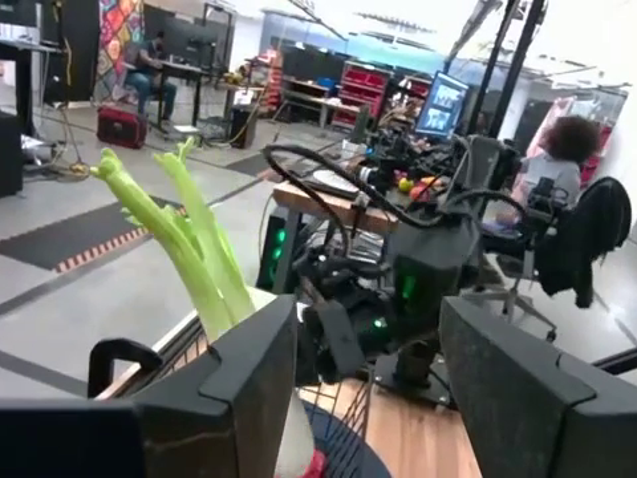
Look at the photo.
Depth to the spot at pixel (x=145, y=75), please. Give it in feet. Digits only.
17.0
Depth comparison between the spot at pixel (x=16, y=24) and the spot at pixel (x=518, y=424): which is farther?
spot at pixel (x=16, y=24)
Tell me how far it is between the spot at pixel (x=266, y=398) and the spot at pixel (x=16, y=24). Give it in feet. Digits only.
14.8
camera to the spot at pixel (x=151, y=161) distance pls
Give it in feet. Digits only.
15.0
